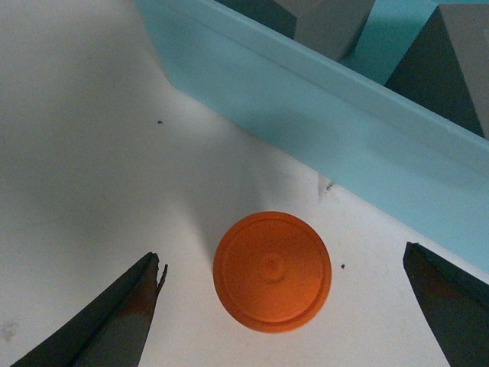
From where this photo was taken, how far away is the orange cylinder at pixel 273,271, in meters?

About 0.116 meters from the camera.

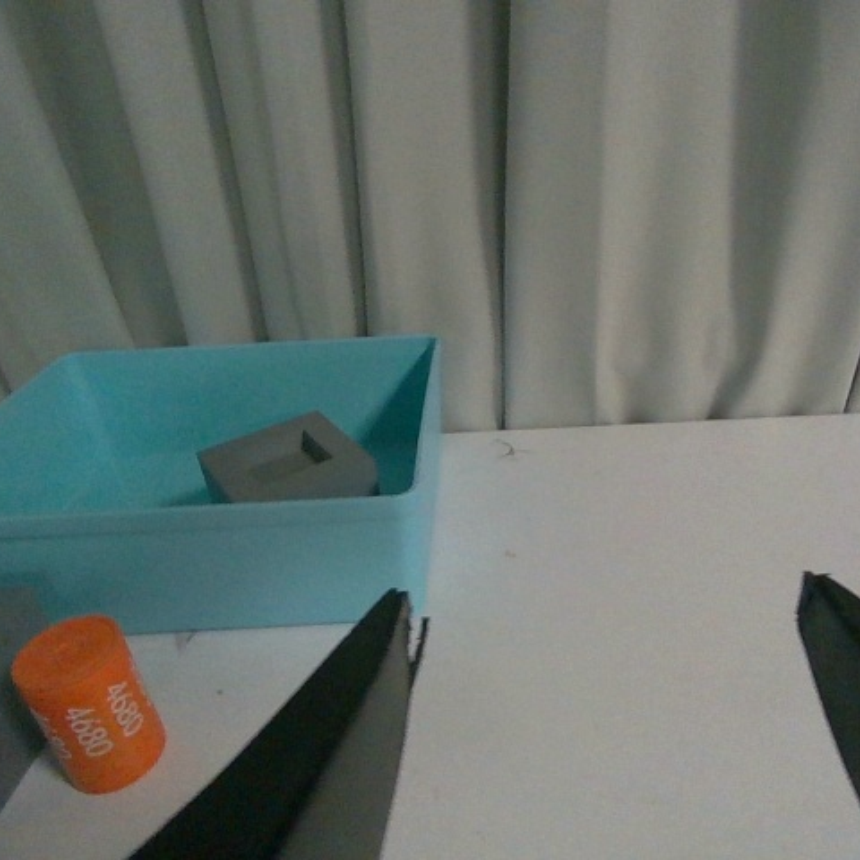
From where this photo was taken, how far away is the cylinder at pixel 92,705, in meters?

About 0.331 meters from the camera.

